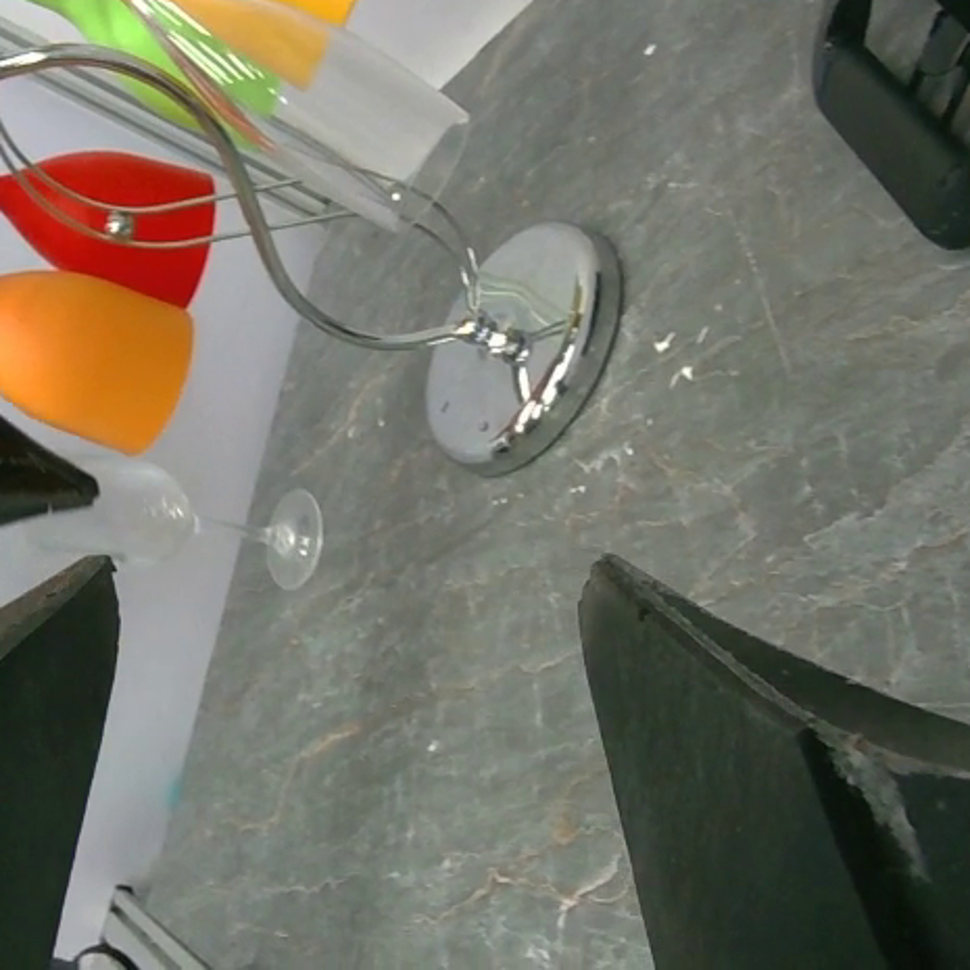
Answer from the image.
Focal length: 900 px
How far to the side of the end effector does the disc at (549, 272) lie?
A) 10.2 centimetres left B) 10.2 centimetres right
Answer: B)
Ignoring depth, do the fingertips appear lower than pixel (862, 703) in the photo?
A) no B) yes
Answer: A)
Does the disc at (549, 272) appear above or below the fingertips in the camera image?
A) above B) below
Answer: A)
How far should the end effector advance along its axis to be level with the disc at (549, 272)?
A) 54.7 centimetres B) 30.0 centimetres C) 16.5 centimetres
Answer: B)
